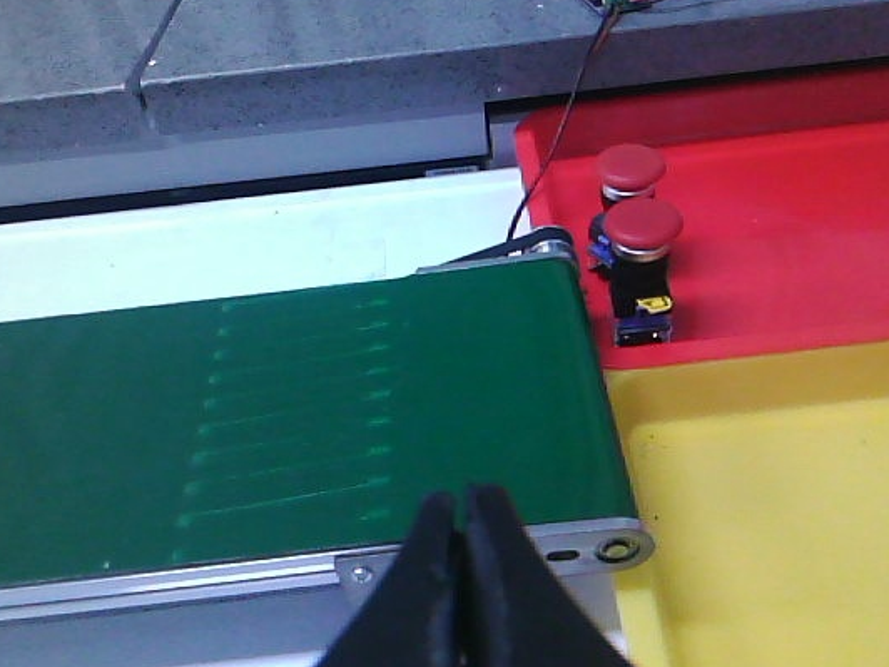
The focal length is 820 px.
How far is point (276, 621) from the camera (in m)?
0.36
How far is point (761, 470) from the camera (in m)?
0.38
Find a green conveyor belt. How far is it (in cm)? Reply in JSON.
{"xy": [186, 433], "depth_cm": 34.2}
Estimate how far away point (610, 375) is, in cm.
39.4
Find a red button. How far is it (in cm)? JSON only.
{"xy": [642, 224], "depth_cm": 40.0}
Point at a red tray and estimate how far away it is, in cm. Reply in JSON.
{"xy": [836, 191], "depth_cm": 52.8}
